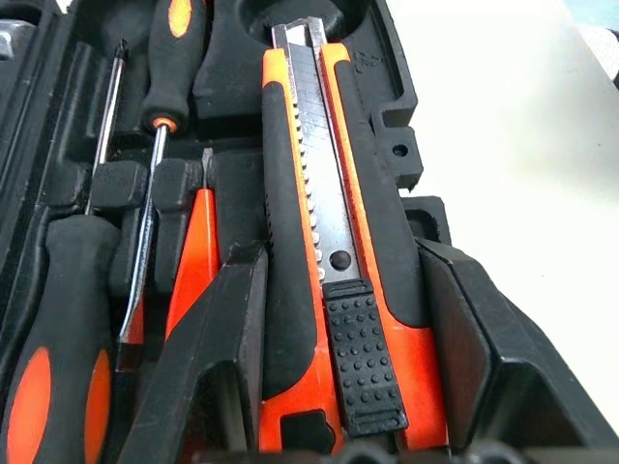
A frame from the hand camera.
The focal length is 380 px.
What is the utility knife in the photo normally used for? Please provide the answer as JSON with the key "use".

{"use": "cutting materials such as cardboard, paper or tape"}

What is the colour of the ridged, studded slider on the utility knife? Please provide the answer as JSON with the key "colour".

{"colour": "black"}

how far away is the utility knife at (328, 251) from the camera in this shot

Estimated at 4.1 inches.

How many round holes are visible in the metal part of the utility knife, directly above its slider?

One round hole.

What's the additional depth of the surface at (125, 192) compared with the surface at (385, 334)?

My estimate is 1.8 inches.

